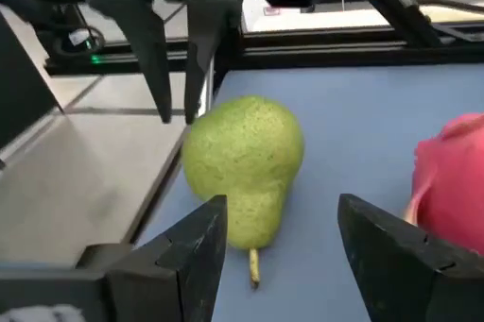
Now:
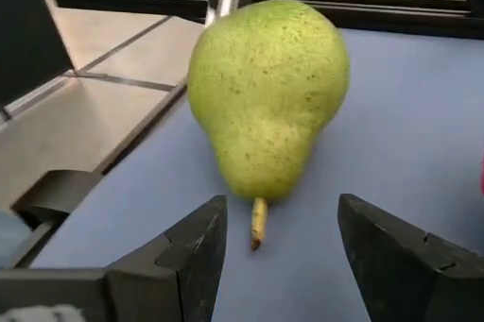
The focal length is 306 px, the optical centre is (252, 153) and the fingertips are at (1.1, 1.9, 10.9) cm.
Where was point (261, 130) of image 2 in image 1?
[242, 202]
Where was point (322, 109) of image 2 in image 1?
[285, 174]
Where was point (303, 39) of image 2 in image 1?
[259, 132]
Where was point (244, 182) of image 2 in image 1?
[238, 241]
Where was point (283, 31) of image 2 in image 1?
[243, 130]
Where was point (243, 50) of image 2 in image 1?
[218, 148]
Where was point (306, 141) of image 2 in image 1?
[278, 200]
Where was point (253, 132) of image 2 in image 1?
[238, 205]
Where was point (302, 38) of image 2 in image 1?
[258, 131]
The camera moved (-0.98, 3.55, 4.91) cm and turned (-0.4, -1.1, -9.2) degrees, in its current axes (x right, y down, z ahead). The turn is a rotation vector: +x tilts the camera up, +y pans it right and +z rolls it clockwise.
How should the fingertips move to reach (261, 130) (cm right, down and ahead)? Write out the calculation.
Same point in image 1: (242, 202)
Lens distortion: small
Without the rotation = (242, 202) rotated by (0.4, 1.1, 9.2) degrees = (240, 198)
Disparity in y = 198 - 130 = 68 px
Pixels from centre = 198 - 153 = 45 px
Depth = (focal length · move down - pixels from centre · move ahead) / disparity = (306 · 3.55 - 45 · 4.91) / 68 = (1086.3 - 220.95) / 68 = 865.35 / 68 = 12.7 cm
Right of the camera = (x - centre x) · depth / focal length = (261 - 252) · 12.7 / 306 = 0.4 cm
Down from the camera = (y - centre y) · depth / focal length = (130 - 153) · 12.7 / 306 = -1.0 cm
From the fingertips = (right, down, depth) - fingertips = (0.4, -1.0, 12.7) - (1.1, 1.9, 10.9) = (-0.7, -2.9, 1.8) cm
Between the fingers? no
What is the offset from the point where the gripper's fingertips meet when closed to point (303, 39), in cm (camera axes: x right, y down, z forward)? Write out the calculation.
Same point in image 1: (259, 132)
Lens distortion: small
Without the rotation = (259, 132) rotated by (0.4, 1.1, 9.2) degrees = (268, 132)
Disparity in y = 132 - 39 = 93 px
Pixels from centre = 132 - 153 = -21 px
Depth = (focal length · move down - pixels from centre · move ahead) / disparity = (306 · 3.55 - (-21) · 4.91) / 93 = (1086.3 - (-103.11)) / 93 = 1189.41 / 93 = 12.8 cm
Right of the camera = (x - centre x) · depth / focal length = (303 - 252) · 12.8 / 306 = 2.1 cm
Down from the camera = (y - centre y) · depth / focal length = (39 - 153) · 12.8 / 306 = -4.8 cm
From the fingertips = (right, down, depth) - fingertips = (2.1, -4.8, 12.8) - (1.1, 1.9, 10.9) = (1.0, -6.7, 1.9) cm
Between the fingers? no
